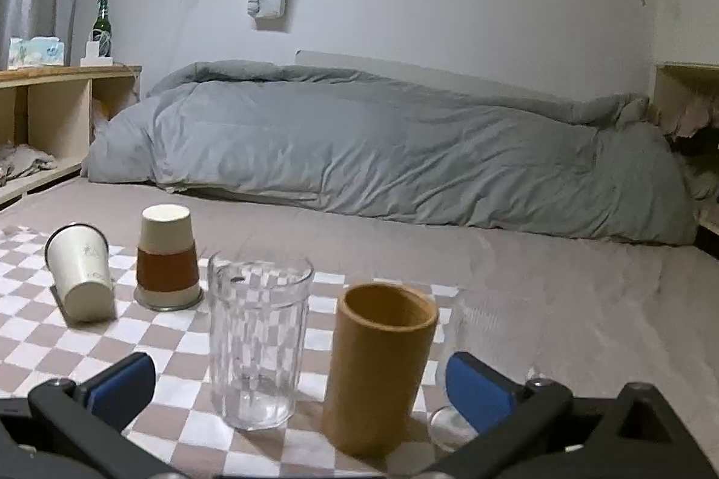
- depth reading for the tan cup at <397, 338>: 10.9 in
- the white cup at <77, 248> vs the grey duvet closest: the white cup
- the tan cup at <397, 338>_width: 2.5 in
